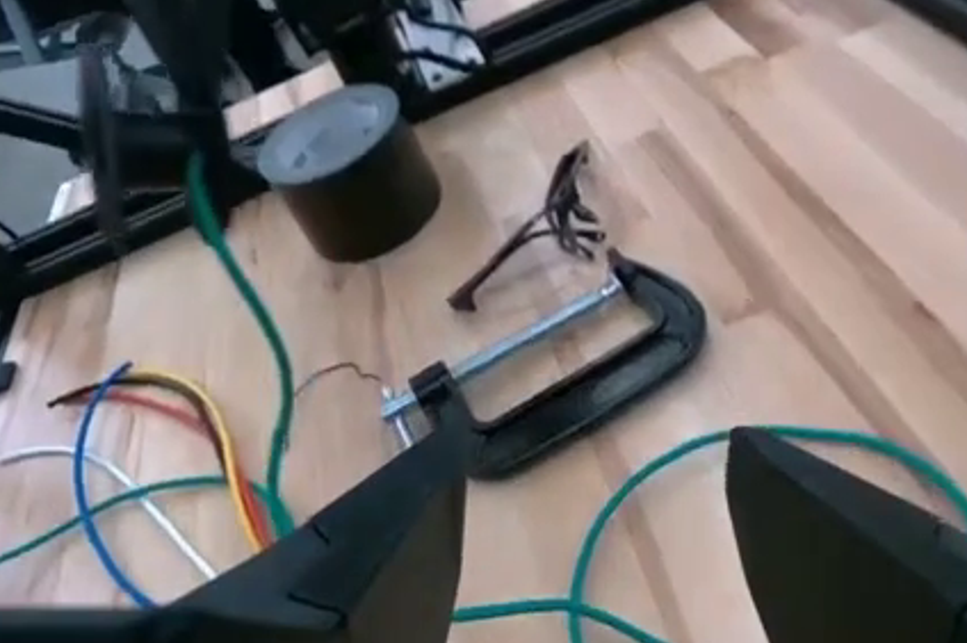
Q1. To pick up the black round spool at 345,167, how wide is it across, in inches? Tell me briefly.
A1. Best guess: 3.6 in.

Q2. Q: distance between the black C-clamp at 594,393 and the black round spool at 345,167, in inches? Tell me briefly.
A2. Roughly 8.7 in.

